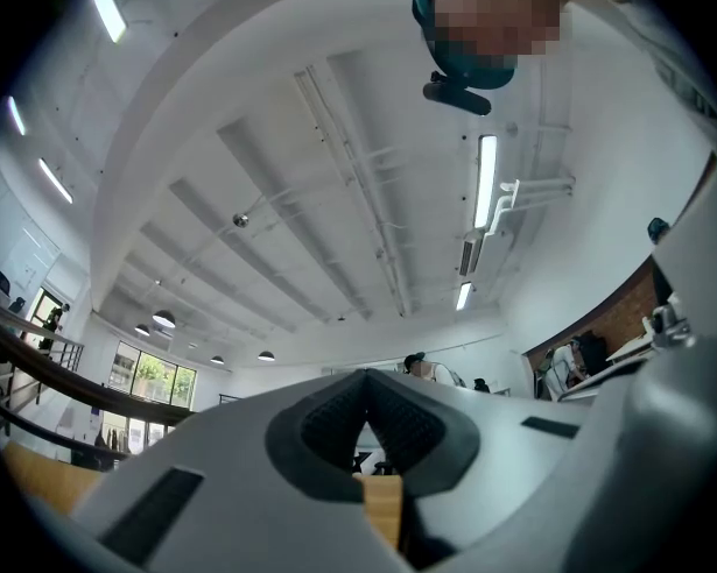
<question>Looking at this photo, what's the depth of the spot at pixel <370, 218>?
[a] 4.3 m
[b] 1.5 m
[c] 0.8 m
[d] 2.5 m</question>
<answer>[d]</answer>
<question>Is it the case that the spot at pixel <426, 142> lies farther from the camera than the spot at pixel <518, 250>?
[a] No
[b] Yes</question>
<answer>[a]</answer>
<question>From this vantage point, how far off is the spot at pixel <378, 168>?
[a] 2.0 m
[b] 1.1 m</question>
<answer>[a]</answer>
<question>The spot at pixel <251, 282> and the spot at pixel <380, 135>: which one is nearer to the camera?
[a] the spot at pixel <251, 282>
[b] the spot at pixel <380, 135></question>
<answer>[b]</answer>
<question>Does the spot at pixel <506, 344> sit beyond the 8.5 m mark from the camera?
[a] No
[b] Yes</question>
<answer>[a]</answer>
<question>What's the straight distance from the spot at pixel <518, 250> over to the spot at pixel <426, 142>?
[a] 6.5 m
[b] 13.5 m
[c] 3.1 m</question>
<answer>[c]</answer>
<question>Estimate the real-world distance between the spot at pixel <506, 344> and the spot at pixel <378, 168>.
[a] 2.9 m
[b] 5.5 m</question>
<answer>[b]</answer>
